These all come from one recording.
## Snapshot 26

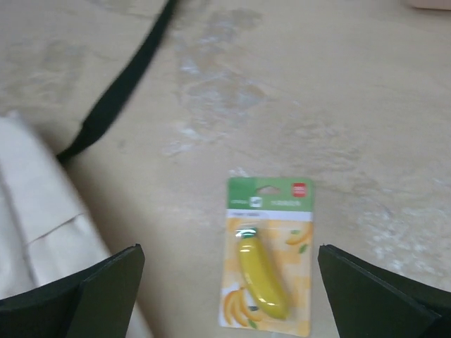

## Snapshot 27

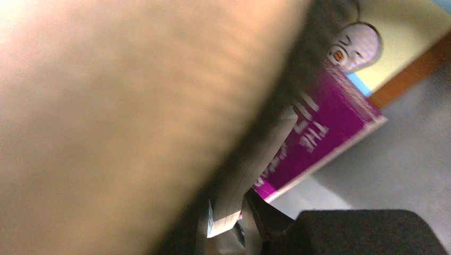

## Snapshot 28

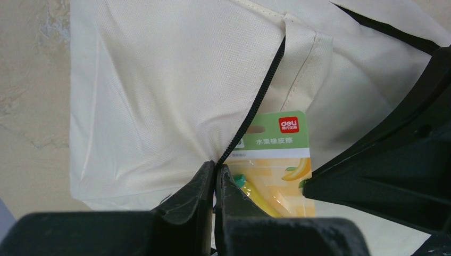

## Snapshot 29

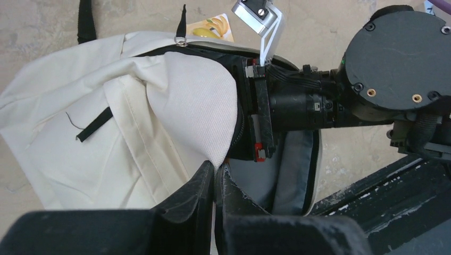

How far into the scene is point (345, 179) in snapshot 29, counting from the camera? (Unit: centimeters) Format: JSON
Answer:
{"value_cm": 39.9}
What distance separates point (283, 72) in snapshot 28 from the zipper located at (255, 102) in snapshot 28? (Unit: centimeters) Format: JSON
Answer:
{"value_cm": 3.5}
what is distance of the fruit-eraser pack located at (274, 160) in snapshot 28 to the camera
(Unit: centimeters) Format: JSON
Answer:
{"value_cm": 17.1}
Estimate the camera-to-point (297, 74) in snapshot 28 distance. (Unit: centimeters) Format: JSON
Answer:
{"value_cm": 17.9}
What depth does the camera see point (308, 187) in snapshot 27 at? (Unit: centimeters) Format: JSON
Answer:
{"value_cm": 16.9}
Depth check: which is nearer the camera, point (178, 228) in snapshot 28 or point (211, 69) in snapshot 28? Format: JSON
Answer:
{"value": "point (178, 228) in snapshot 28"}
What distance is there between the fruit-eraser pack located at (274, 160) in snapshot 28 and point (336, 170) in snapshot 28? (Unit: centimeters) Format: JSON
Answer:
{"value_cm": 4.3}
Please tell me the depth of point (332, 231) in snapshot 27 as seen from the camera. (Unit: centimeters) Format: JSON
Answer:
{"value_cm": 3.7}
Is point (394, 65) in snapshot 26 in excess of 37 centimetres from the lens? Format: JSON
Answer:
{"value": false}
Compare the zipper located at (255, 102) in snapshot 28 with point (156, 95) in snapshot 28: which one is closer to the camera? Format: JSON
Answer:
{"value": "zipper located at (255, 102) in snapshot 28"}
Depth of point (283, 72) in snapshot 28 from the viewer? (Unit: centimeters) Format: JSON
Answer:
{"value_cm": 17.9}
